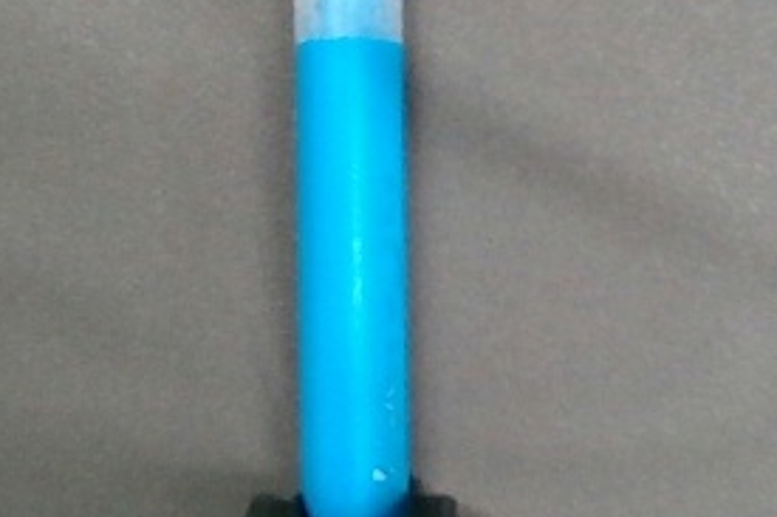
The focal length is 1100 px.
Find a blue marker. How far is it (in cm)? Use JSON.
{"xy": [351, 244], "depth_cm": 15.0}
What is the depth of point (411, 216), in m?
0.16
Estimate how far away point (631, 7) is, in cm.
16.0
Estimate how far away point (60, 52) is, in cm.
16.1
